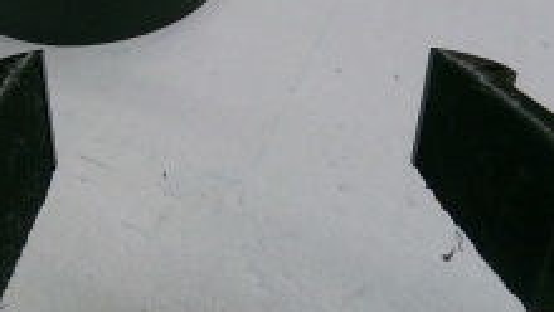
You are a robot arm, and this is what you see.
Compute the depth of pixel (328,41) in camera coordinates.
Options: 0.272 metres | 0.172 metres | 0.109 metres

0.272 metres

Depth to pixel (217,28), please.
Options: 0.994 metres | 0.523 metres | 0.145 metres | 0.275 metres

0.275 metres

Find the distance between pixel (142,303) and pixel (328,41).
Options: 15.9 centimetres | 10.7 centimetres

15.9 centimetres

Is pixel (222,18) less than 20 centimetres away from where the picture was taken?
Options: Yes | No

No

